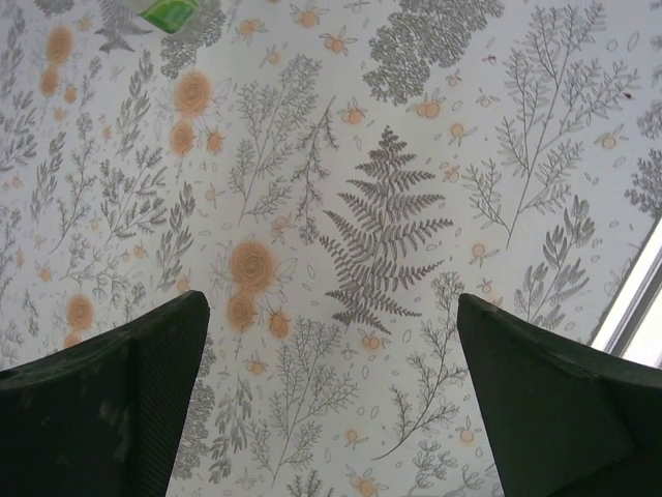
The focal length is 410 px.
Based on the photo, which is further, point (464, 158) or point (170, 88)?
point (170, 88)

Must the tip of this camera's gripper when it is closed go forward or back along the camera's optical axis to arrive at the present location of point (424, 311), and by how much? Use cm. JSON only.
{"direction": "forward", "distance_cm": 15.6}

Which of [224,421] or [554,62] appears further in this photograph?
[224,421]

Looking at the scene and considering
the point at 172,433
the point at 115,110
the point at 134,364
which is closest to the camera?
the point at 134,364

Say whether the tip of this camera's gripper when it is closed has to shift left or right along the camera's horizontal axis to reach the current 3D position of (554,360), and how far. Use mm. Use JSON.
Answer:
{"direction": "right", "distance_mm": 46}

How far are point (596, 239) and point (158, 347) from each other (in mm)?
275

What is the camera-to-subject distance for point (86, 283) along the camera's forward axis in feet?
1.411

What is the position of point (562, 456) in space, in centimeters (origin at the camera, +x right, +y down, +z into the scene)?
(4.6, 4.0, 7.8)

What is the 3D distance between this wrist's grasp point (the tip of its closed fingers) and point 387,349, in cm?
18.3

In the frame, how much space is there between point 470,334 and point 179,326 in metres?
0.093

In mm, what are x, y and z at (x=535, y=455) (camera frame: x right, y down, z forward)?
(46, 46, 89)

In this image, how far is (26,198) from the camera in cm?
46.3

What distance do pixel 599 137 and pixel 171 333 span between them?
286mm

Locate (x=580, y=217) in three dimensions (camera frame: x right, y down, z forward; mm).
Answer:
(170, -21, 269)

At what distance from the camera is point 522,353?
0.094 meters

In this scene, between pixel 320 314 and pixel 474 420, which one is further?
pixel 320 314

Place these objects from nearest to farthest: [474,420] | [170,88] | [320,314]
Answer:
[474,420]
[320,314]
[170,88]

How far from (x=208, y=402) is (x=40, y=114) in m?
0.371

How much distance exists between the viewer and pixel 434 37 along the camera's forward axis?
0.987 ft

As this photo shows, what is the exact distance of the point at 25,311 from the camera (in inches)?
18.33

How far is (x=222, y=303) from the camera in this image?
369 mm

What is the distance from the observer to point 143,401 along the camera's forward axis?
0.334 feet

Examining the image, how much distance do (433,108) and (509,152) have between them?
0.064 m

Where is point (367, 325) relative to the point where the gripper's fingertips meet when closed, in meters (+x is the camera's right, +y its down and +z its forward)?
(0.031, 0.042, 0.172)

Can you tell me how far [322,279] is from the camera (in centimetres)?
33.5

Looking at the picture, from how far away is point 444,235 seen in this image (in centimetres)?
30.0

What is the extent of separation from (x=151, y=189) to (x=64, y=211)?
12.5cm
